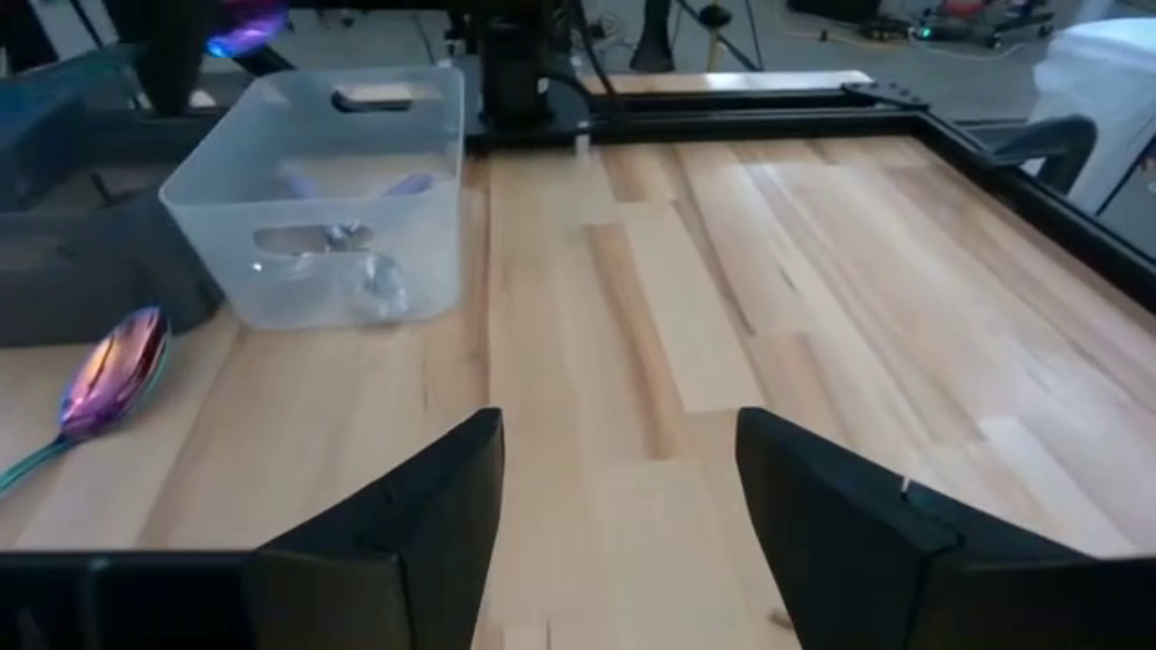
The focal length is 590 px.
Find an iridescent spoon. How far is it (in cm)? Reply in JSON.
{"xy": [114, 380], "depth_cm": 27.0}
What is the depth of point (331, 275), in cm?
30.2
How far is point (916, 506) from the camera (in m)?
0.068
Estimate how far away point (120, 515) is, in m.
0.239
